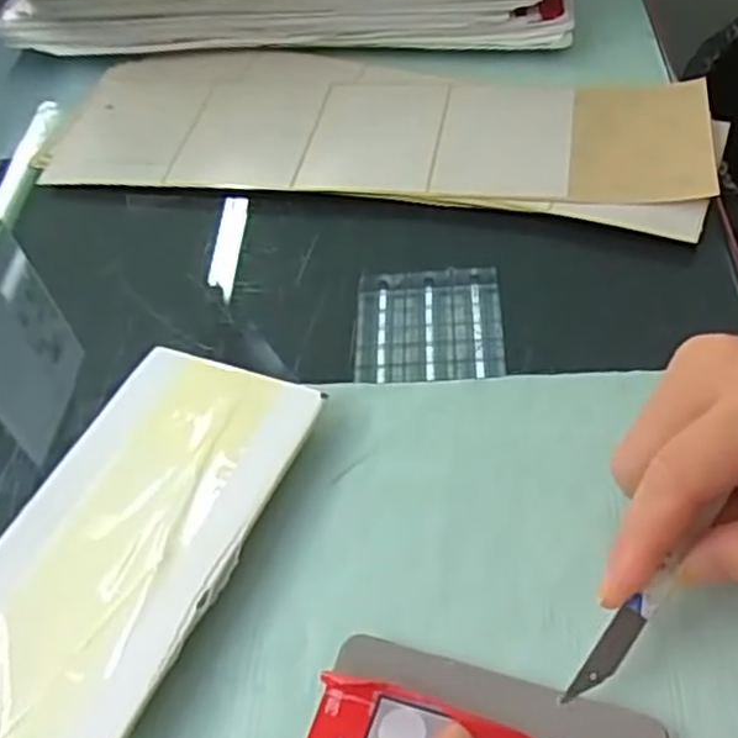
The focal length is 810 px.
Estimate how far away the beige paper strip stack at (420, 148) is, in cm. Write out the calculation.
Endpoints: (81, 105), (715, 166)
Real size ~ 33.2 cm
Size in pixels = sqrt((715 - 81)**2 + (166 - 105)**2) = 637 px
Distance from the camera = focal length * real size / size in pixels = 810 * 33.2 / 637 = 42.2 cm
